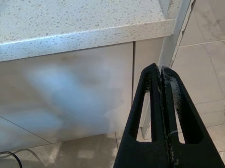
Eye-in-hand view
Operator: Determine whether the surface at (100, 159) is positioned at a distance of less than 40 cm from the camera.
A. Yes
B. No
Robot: B
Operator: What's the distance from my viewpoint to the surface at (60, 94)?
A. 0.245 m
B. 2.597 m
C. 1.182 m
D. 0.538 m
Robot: D
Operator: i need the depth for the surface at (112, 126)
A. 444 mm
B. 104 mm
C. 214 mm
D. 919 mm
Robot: D
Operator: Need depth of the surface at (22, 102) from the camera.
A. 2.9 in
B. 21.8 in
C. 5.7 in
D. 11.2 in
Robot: B
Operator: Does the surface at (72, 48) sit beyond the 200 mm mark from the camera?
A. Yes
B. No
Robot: A
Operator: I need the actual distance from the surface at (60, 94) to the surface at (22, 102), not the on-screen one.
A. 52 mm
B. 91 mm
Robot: B
